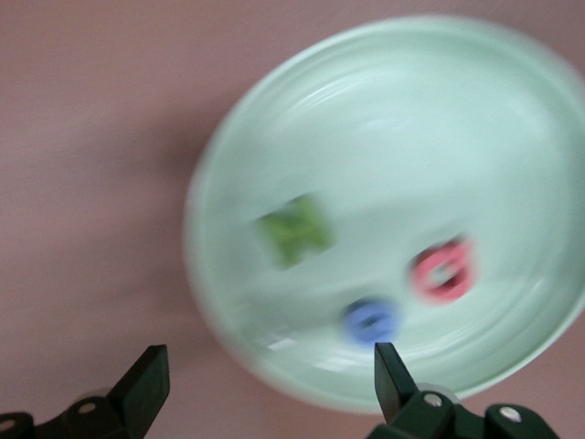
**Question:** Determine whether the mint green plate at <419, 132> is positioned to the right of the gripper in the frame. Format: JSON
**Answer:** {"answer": true}

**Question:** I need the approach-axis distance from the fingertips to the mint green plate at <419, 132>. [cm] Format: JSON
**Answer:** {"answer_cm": 2.0}

